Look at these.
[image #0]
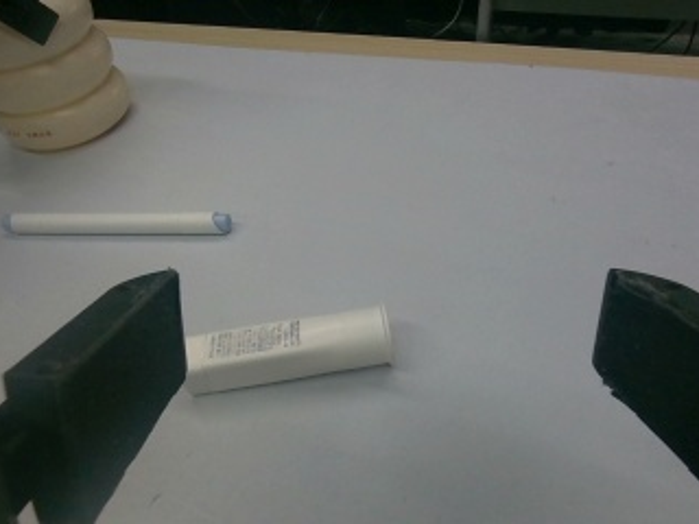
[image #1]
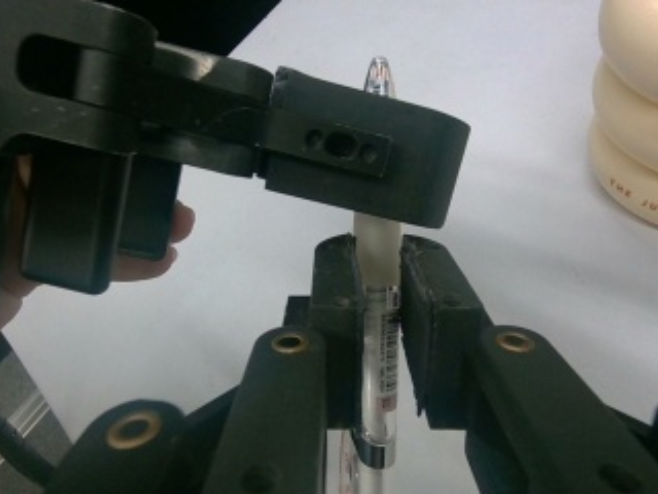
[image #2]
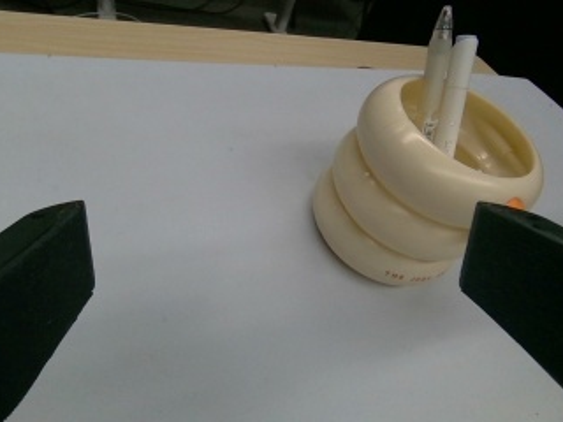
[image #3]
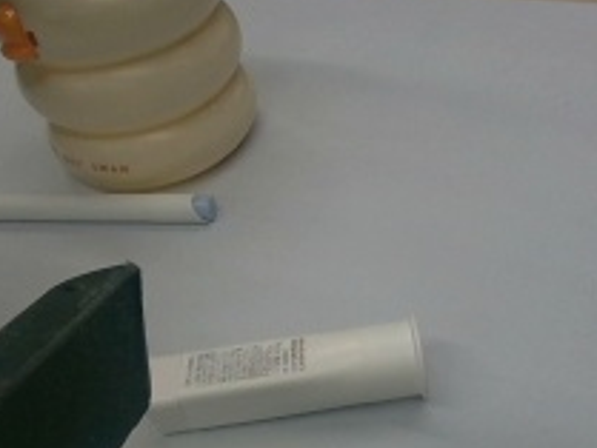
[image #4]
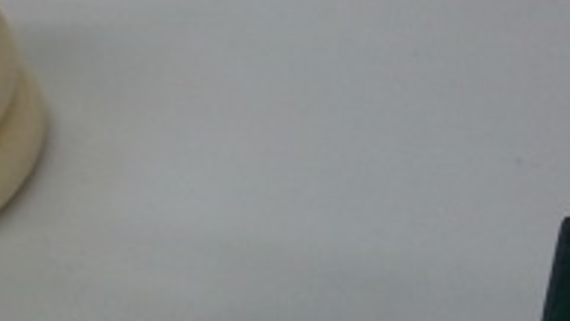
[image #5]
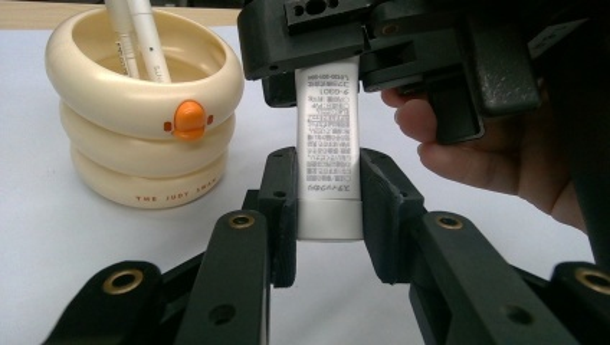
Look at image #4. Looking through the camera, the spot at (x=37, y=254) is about 23.1 cm away.
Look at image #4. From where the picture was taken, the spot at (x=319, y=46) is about 29.2 cm away.
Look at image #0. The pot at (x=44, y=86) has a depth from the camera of 32.2 cm.
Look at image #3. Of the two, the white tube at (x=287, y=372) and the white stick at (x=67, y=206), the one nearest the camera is the white tube.
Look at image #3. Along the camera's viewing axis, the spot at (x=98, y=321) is 8.0 cm out.
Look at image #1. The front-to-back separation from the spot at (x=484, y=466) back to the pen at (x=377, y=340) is 2.4 cm.
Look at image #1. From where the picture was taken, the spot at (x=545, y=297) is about 20.1 cm away.
